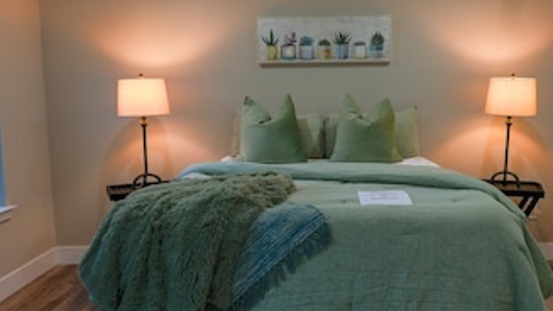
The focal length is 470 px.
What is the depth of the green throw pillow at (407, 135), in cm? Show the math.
Endpoints: (405, 108), (409, 157)
True size ≈ 36.1 cm
Size in pixels = √((409 - 405)² + (157 - 108)²) = 49 px
Depth = focal length × true size / size in pixels = 470 × 36.1 / 49 = 346.3 cm
